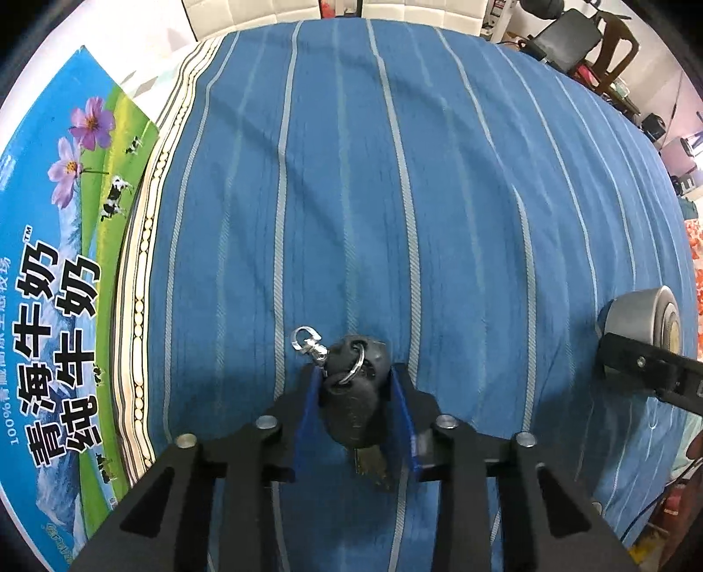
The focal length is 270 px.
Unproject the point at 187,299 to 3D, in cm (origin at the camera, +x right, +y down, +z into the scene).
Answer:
(-9.1, 0.0, 13.1)

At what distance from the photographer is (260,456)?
0.064 m

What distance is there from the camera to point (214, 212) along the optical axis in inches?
5.42

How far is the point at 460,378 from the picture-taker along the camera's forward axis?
0.123 metres

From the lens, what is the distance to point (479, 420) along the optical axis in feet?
0.392

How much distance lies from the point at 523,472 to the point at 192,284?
0.167 metres

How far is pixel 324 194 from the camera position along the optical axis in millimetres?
135

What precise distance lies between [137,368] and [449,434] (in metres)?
0.172

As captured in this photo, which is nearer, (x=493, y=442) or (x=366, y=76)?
(x=493, y=442)

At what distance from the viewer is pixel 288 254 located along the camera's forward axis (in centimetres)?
13.2

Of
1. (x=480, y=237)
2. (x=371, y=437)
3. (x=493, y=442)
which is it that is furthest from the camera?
(x=480, y=237)

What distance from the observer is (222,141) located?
146 mm

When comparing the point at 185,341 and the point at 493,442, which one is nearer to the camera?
the point at 493,442

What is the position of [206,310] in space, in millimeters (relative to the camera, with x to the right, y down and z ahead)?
(-78, 6, 129)

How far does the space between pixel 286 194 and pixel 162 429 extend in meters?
0.159

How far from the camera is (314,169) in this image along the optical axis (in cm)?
13.8

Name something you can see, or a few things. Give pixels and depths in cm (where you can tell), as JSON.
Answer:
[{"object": "blue striped bedspread", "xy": [395, 175], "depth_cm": 13.6}, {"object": "milk carton box", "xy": [57, 263]}]

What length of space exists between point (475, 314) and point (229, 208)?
0.146m
